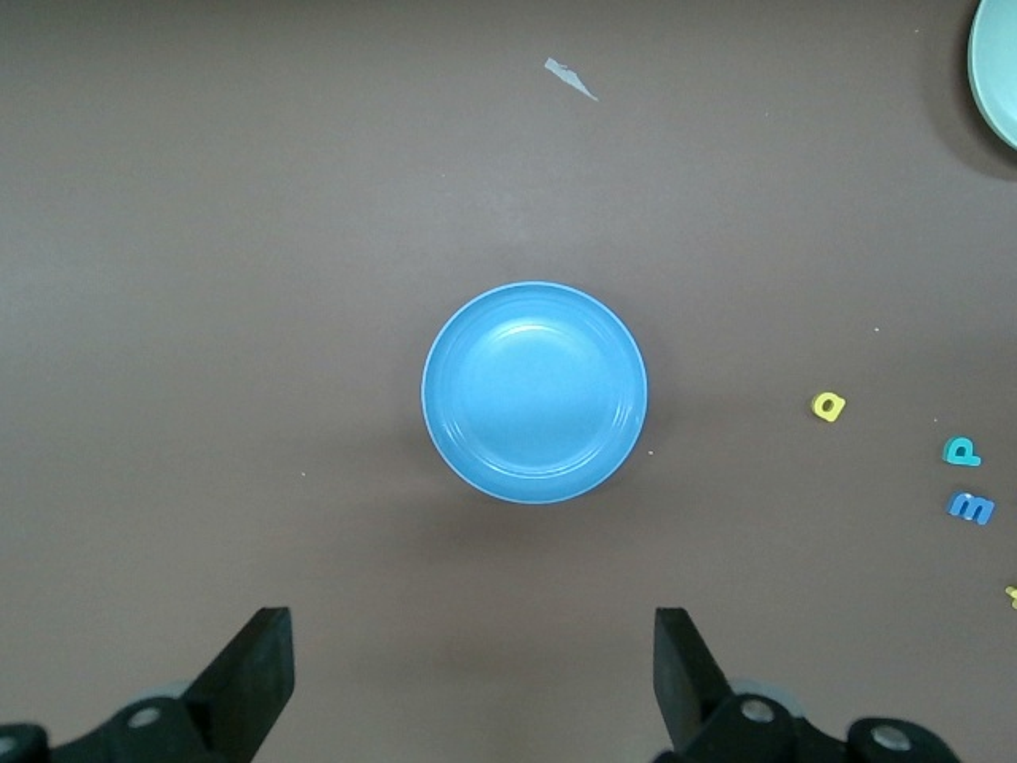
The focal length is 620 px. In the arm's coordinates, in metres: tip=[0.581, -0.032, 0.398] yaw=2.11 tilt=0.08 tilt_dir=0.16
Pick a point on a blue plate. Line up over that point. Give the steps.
Blue plate: pixel (534, 372)
Going straight down, the gripper lands at: (515, 383)
Offset right in the picture: about 0.017 m
Offset up in the picture: about 0.009 m
Picture right, in the arm's axes = (cos(yaw), sin(yaw)) = (cos(2.11), sin(2.11)) = (-0.513, 0.858)
Picture up, in the arm's axes = (-sin(yaw), cos(yaw)) = (-0.858, -0.513)
Move = offset right * picture right + offset up * picture up = 0.017 * (-0.513, 0.858) + 0.009 * (-0.858, -0.513) = (-0.016, 0.010) m
Goal = tip + move = (0.581, -0.032) + (-0.016, 0.010) = (0.565, -0.022) m
Length of the move = sqrt((-0.016)^2 + 0.010^2) = 0.019 m
Lined up before the move (within 0.02 m)? 0.019 < 0.02, so yes
